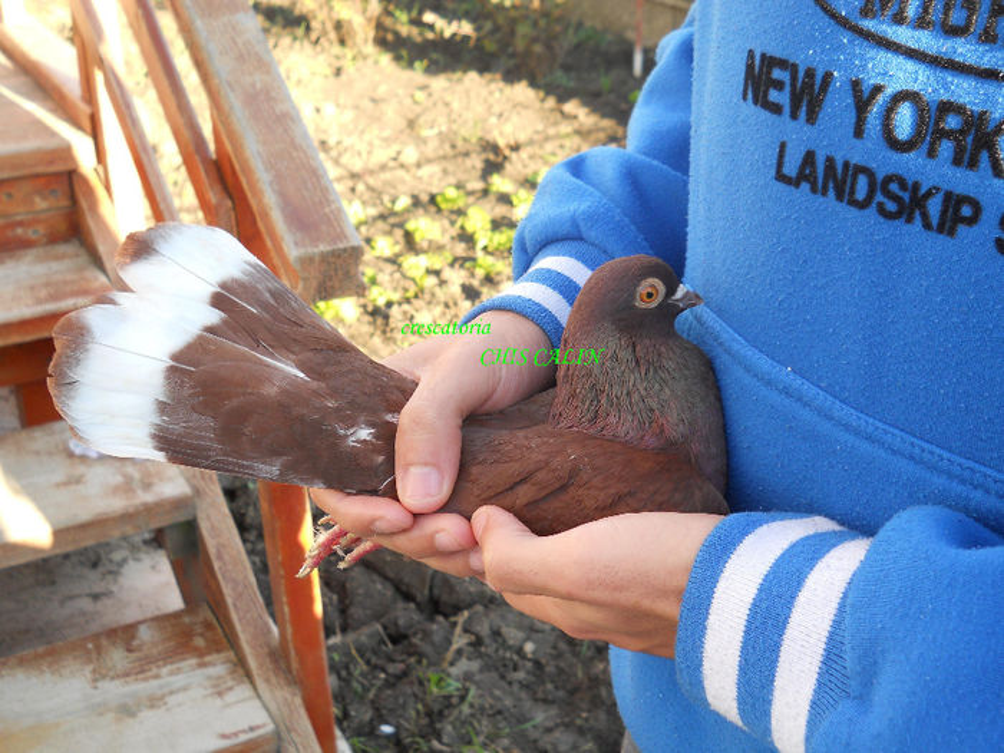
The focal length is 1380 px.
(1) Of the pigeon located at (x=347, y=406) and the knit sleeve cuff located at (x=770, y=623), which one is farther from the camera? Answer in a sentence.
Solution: The pigeon is farther.
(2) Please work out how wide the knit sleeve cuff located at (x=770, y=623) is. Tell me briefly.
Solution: Around 9.1 centimeters, I'd say.
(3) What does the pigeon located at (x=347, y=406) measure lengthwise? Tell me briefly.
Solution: Best guess, 35.2 centimeters.
